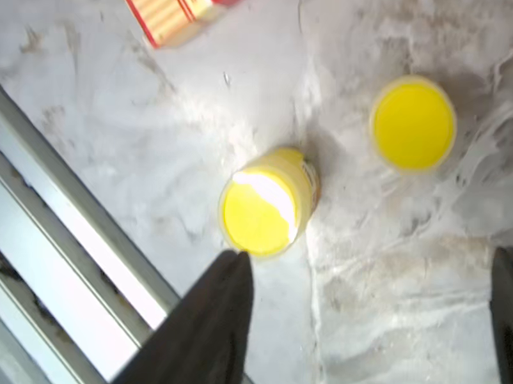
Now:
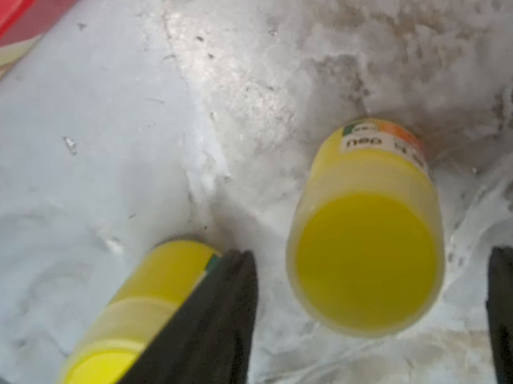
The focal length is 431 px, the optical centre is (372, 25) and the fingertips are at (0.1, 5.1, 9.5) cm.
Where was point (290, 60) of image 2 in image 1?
[368, 37]
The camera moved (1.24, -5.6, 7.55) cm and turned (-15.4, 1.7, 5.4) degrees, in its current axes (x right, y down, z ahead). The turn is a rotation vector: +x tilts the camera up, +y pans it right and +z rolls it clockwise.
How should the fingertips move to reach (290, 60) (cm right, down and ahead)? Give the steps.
Match in image 1: (368, 37)
Lens distortion: small
With the camera's turn undone = (368, 37) rotated by (15.4, -1.7, -5.4) degrees = (350, -80)
Disparity in y = -80 - 60 = -140 px
Pixels from centre = -80 - 25 = -105 px
Depth = (focal length * move down - pixels from centre * move ahead) / disparity = (431 * (-5.6) - (-105) * 7.55) / (-140) = (-2413.6 - (-792.75)) / (-140) = -1620.85 / (-140) = 11.6 cm
Right of the camera = (x - centre x) * depth / focal length = (290 - 372) * 11.6 / 431 = -2.2 cm
Down from the camera = (y - centre y) * depth / focal length = (60 - 25) * 11.6 / 431 = 0.9 cm
From the fingertips = (right, down, depth) - fingertips = (-2.2, 0.9, 11.6) - (0.1, 5.1, 9.5) = (-2.3, -4.2, 2.1) cm
Would the fingertips close on that exact spot? no
